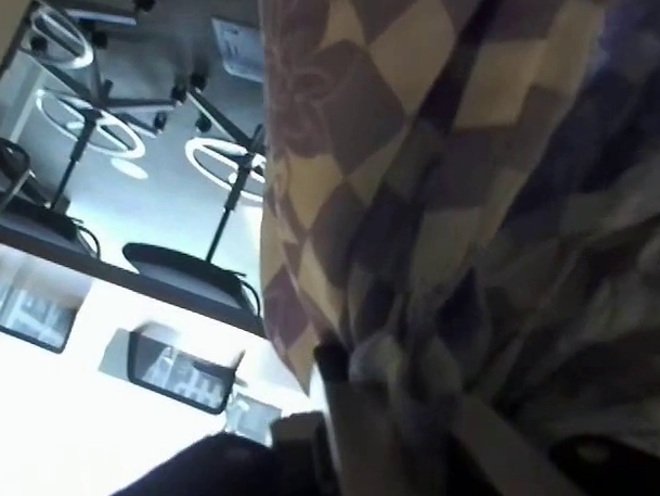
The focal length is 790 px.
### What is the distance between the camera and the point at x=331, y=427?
12.6 cm

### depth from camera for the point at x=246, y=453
11.4 cm

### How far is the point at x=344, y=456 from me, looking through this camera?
11.5 cm

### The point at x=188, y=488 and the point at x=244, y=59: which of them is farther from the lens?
the point at x=244, y=59

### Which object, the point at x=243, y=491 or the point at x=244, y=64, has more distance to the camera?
the point at x=244, y=64

